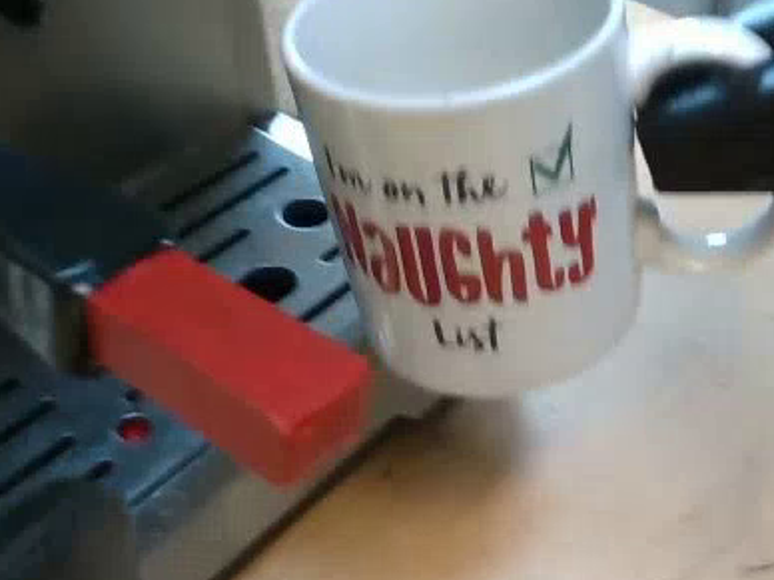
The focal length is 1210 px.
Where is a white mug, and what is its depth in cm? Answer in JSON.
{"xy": [461, 160], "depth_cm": 26.7}
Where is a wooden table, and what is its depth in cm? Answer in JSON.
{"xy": [711, 519], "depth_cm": 43.3}
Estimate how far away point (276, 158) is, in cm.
47.5
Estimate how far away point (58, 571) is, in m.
0.10
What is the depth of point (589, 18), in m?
0.30
